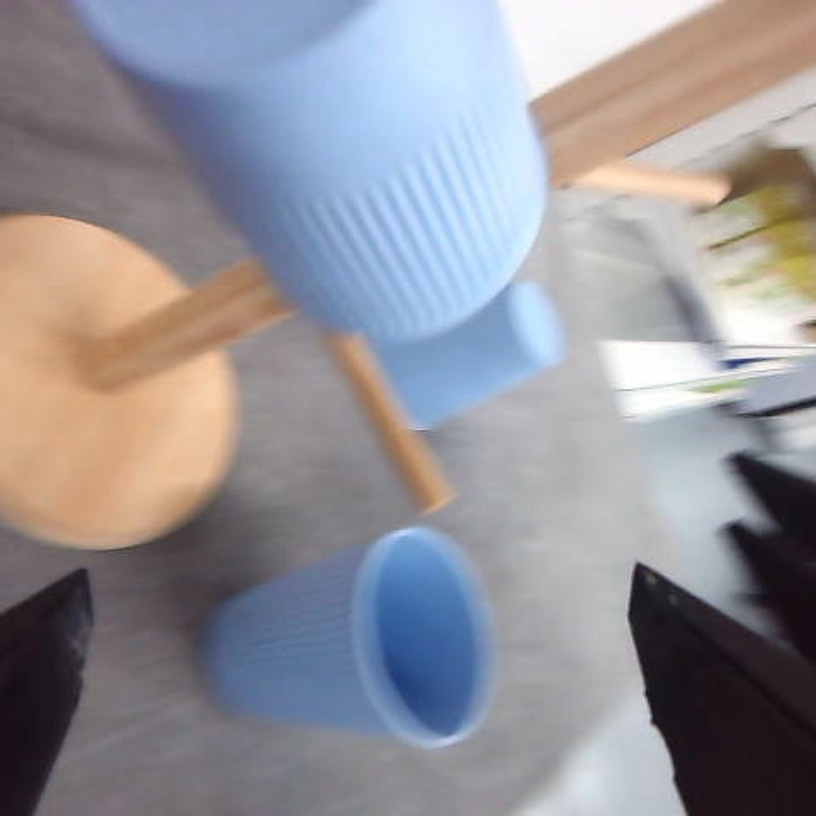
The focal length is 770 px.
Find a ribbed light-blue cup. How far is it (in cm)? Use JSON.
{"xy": [361, 675], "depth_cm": 26.7}
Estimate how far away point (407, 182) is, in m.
0.144
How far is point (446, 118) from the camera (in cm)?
13.7
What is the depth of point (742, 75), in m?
0.181
